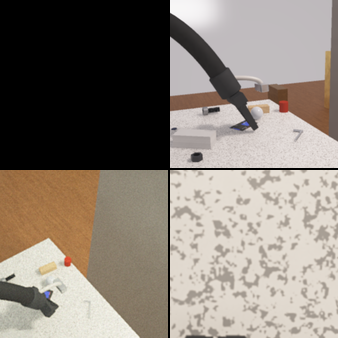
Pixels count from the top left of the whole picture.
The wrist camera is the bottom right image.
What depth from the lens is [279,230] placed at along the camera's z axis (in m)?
0.123

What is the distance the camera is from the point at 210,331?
120mm

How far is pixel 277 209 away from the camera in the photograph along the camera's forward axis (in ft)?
0.404

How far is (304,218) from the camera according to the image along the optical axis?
0.124 metres
